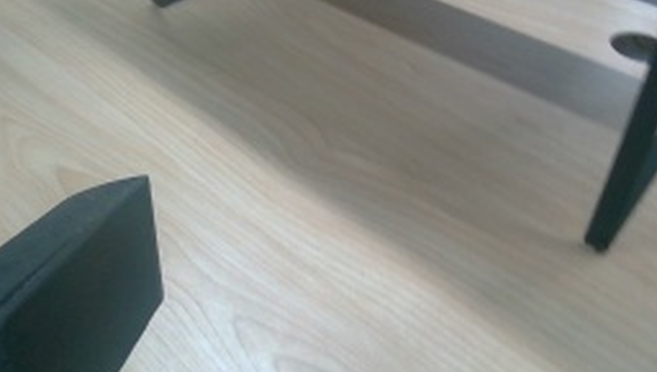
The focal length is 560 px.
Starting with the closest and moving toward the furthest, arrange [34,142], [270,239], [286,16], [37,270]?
[37,270] → [270,239] → [34,142] → [286,16]

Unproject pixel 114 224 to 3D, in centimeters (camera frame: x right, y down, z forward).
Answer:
(-3.1, 0.5, 8.3)

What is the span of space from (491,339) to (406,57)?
30.4 cm

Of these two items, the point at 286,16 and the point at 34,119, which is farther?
the point at 286,16

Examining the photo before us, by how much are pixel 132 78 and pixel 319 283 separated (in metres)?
0.288

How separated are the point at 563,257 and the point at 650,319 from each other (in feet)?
0.198

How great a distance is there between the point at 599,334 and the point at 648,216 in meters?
0.112

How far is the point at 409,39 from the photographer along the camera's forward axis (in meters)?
0.554

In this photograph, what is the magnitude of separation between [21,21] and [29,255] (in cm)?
61.8

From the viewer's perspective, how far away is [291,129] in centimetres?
45.3

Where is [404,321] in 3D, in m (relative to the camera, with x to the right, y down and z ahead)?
(0.044, 0.078, 0.321)

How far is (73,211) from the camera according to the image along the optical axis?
0.085m

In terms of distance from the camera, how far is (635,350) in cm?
30.1

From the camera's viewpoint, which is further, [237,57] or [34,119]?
[237,57]

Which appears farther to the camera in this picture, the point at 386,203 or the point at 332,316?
the point at 386,203

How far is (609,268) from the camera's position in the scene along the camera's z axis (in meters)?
0.342

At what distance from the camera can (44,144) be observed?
44.8 centimetres

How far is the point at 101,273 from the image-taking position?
3.16 inches

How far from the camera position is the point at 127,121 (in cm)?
46.5

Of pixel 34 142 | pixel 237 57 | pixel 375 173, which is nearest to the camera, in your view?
pixel 375 173

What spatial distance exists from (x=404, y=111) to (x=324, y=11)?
199 millimetres

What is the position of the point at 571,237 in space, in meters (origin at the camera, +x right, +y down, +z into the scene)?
(0.162, 0.034, 0.361)

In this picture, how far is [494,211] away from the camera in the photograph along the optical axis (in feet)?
1.248
